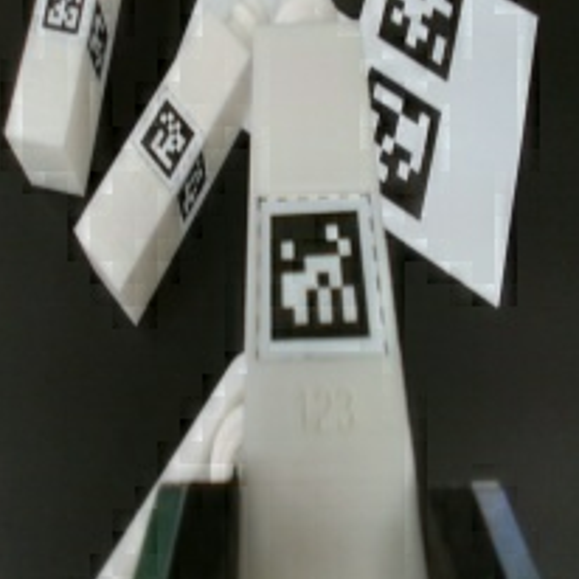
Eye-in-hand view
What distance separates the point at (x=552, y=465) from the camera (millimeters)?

Approx. 238 millimeters.

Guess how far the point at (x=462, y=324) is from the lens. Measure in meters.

Approx. 0.253 meters.

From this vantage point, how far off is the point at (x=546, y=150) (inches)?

Approx. 11.1 inches.

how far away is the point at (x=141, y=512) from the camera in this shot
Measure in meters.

Approx. 0.202 meters.

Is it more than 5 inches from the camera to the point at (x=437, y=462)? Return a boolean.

True

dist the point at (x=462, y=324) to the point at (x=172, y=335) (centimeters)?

Approx. 16.2 centimeters.

